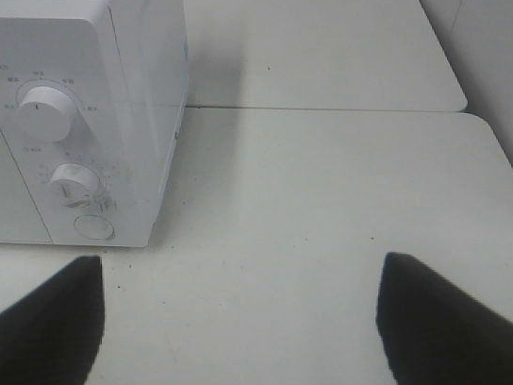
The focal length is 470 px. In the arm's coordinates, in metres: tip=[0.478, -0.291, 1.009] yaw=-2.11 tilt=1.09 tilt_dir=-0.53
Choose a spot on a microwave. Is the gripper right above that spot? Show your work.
Microwave: pixel (63, 51)
Going straight down, the gripper lands: below the picture
Error right in the picture ≈ -0.112 m
Error up in the picture ≈ 0.205 m
Picture right, in the arm's axes = (cos(yaw), sin(yaw)) = (cos(-2.11), sin(-2.11)) = (-0.513, -0.858)
Picture up, in the arm's axes = (-sin(yaw), cos(yaw)) = (0.858, -0.513)
Move = error right · picture right + error up · picture up = -0.112 · (-0.513, -0.858) + 0.205 · (0.858, -0.513) = (0.233, -0.009) m
Goal = tip + move = (0.478, -0.291) + (0.233, -0.009) = (0.711, -0.300) m
Length of the move = √(0.233² + (-0.009)²) = 0.233 m
Lined up (within 0.02 m)? 0.233 ≥ 0.02, so no
